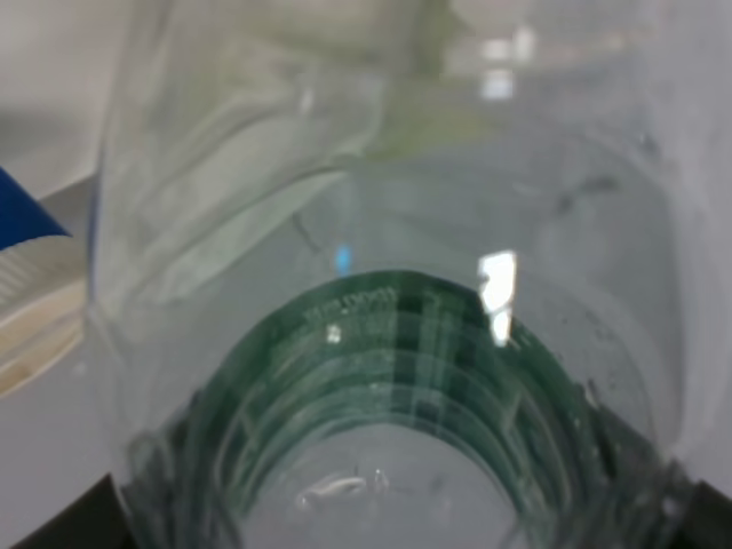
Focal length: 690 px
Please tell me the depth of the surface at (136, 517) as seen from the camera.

Somewhere near 8.2 cm.

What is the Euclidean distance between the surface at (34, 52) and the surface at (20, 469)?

Approximately 20.1 cm.

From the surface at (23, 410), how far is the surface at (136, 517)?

Just about 31.3 cm.

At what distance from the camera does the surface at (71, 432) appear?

Somewhere near 35.6 cm.

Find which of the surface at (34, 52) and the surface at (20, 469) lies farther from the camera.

The surface at (20, 469) is more distant.

